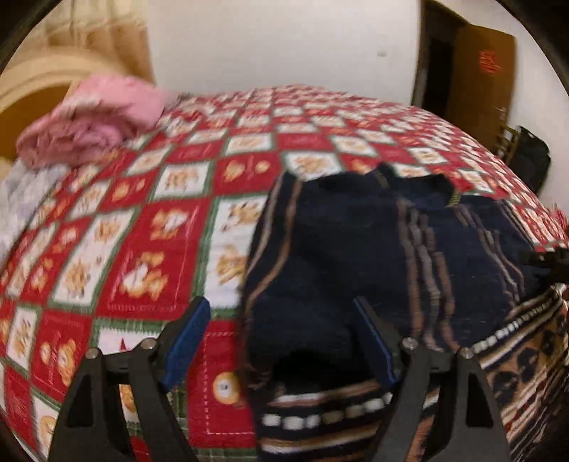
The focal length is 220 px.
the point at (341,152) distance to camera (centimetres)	33.3
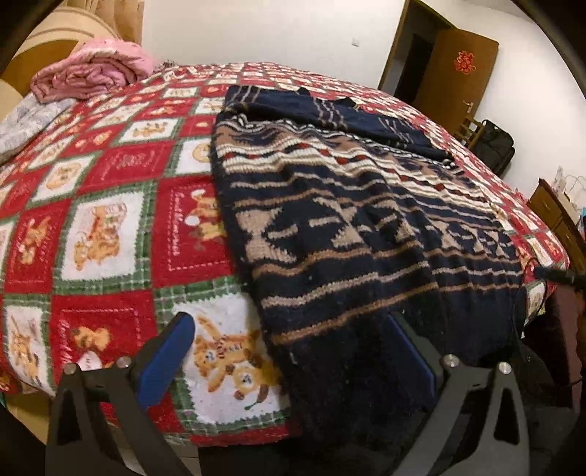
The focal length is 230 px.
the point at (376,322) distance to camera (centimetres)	11.4
